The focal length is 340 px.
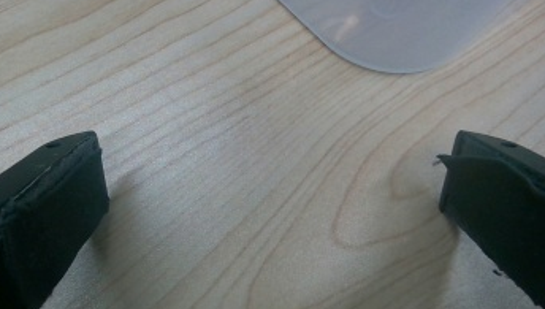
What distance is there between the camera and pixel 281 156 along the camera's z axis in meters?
0.102

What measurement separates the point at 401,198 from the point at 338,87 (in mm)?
39

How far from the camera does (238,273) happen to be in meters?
0.089

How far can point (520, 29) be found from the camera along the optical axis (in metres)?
0.128

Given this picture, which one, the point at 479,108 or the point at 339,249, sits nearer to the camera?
the point at 339,249

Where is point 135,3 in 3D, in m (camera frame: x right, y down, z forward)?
(-0.049, -0.054, 0.118)

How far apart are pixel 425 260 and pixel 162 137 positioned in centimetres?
8.2

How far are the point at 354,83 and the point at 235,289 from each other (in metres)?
0.073

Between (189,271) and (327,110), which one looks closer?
(189,271)

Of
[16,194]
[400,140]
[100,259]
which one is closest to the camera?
[16,194]

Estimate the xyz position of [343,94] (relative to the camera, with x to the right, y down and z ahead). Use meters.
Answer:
(0.022, -0.019, 0.112)

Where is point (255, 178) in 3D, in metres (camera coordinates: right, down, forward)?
(-0.005, 0.007, 0.099)

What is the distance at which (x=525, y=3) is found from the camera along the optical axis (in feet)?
0.434

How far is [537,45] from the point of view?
12.6 cm

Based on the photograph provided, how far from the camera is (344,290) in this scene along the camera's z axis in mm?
90

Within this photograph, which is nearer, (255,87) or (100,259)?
(100,259)

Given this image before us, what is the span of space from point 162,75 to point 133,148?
0.086 feet

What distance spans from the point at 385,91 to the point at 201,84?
0.195ft

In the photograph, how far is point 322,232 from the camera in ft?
0.312

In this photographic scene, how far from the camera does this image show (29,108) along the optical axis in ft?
0.330

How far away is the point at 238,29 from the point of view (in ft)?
0.387

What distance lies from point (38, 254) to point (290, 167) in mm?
65

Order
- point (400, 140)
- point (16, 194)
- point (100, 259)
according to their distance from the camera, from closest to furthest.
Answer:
point (16, 194) → point (100, 259) → point (400, 140)
